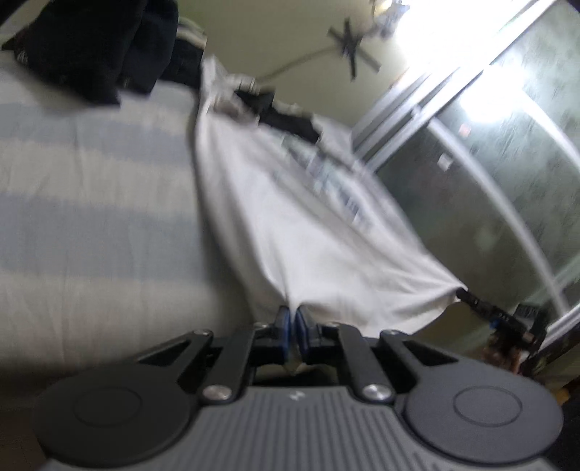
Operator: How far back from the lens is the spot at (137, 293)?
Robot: 15.4 centimeters
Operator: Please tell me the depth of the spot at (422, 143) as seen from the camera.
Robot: 77.4 centimeters
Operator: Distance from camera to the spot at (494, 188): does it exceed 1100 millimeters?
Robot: no
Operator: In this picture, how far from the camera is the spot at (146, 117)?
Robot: 25.3 centimeters
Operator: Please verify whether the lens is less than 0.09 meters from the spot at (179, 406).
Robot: yes
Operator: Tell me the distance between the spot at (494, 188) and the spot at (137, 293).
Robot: 86.2 centimeters
